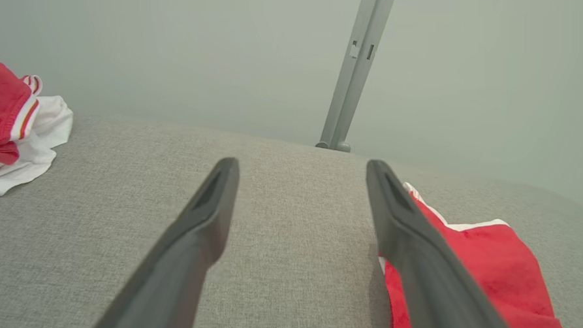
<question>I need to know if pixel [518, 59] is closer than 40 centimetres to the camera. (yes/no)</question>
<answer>no</answer>
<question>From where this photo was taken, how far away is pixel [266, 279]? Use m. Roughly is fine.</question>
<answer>roughly 0.26 metres</answer>
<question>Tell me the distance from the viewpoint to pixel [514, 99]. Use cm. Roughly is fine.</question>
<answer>roughly 84 centimetres</answer>
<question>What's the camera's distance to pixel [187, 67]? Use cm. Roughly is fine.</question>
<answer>roughly 71 centimetres</answer>
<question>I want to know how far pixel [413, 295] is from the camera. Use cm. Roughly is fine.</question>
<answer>roughly 7 centimetres</answer>
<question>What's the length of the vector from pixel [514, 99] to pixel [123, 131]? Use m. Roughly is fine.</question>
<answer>roughly 0.93 metres</answer>
